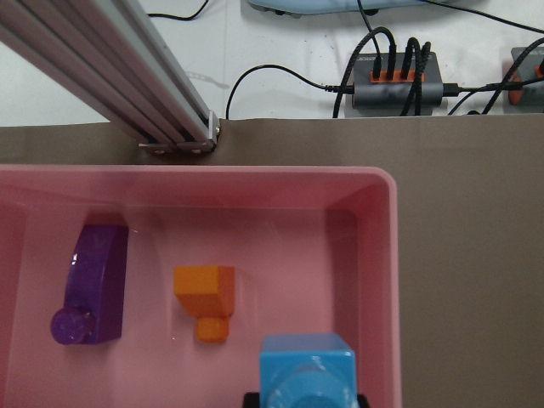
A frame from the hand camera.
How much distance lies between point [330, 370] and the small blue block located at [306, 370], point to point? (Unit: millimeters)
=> 11 mm
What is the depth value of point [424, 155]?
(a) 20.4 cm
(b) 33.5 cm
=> (b)
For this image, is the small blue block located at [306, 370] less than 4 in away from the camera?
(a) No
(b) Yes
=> (a)
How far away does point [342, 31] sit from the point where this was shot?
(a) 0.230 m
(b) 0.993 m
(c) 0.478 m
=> (c)
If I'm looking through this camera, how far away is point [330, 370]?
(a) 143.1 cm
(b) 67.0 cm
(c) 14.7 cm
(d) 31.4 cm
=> (c)
